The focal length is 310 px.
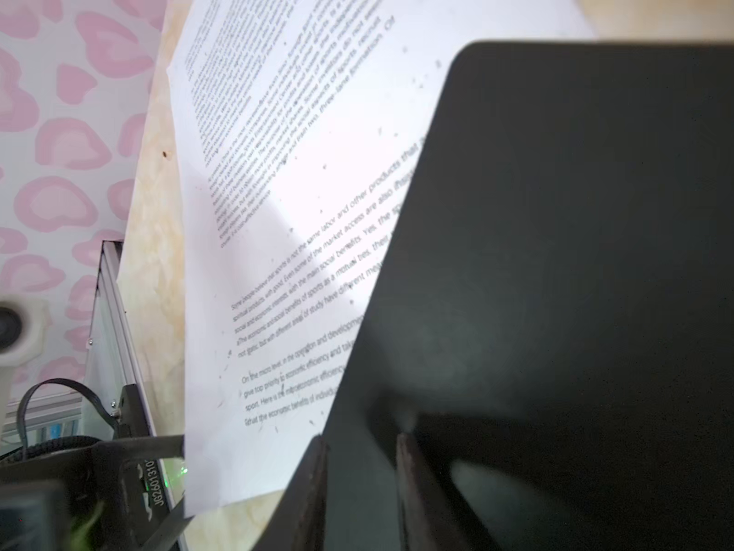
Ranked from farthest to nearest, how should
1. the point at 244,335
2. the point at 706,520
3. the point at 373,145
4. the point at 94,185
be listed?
the point at 94,185
the point at 244,335
the point at 373,145
the point at 706,520

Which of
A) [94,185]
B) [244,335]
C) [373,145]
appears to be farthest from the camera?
[94,185]

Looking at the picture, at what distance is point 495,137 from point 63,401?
78.2cm

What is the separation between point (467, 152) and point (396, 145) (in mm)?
26

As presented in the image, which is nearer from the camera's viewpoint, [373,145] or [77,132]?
[373,145]

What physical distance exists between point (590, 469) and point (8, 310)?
22.4cm

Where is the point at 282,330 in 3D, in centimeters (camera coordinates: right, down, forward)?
(-3.9, 2.4, 14.3)

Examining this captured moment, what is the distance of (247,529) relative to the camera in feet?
0.529

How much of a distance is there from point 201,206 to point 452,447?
0.201m

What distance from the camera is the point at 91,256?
41.7 cm

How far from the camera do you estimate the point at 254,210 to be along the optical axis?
161mm

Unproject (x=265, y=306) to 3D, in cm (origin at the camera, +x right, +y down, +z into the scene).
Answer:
(-5.1, 1.5, 15.2)

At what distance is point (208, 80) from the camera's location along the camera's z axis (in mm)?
203

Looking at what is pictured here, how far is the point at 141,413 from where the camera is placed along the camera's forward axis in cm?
27.9

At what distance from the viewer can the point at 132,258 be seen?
323mm

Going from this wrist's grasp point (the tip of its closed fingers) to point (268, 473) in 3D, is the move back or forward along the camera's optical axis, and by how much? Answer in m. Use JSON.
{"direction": "forward", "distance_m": 0.054}

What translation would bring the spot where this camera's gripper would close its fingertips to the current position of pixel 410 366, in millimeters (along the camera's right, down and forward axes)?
(16, -25, 1)

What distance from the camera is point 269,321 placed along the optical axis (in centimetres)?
14.9

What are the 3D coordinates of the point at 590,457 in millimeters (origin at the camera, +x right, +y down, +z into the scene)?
(48, 37, 67)

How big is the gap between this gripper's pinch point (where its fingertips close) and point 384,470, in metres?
0.014

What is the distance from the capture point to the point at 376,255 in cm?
10.6

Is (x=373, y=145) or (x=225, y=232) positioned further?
(x=225, y=232)

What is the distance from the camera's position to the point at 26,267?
0.380 metres

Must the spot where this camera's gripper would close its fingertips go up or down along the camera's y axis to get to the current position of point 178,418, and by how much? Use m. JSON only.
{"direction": "down", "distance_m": 0.049}

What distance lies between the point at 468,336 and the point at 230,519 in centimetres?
18.0

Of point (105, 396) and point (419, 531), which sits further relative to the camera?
point (105, 396)

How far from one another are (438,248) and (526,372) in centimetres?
3.7
